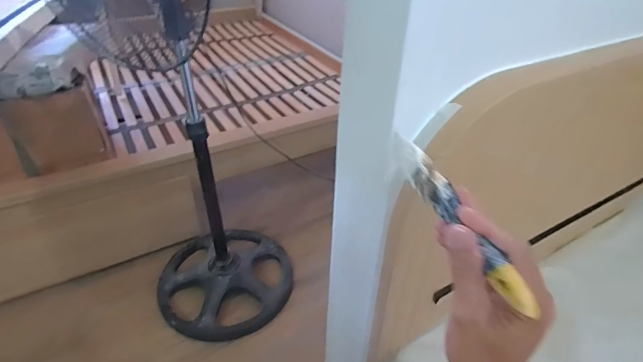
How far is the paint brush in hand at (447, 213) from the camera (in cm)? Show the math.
Endpoints: (395, 137), (537, 319)
True size ≈ 19.0 cm
Size in the image = sqrt((537 - 395)^2 + (319 - 137)^2) = 231 px
Focal length ≈ 380 px
Depth = focal length * true size / size in the image = 380 * 19.0 / 231 = 31.3 cm
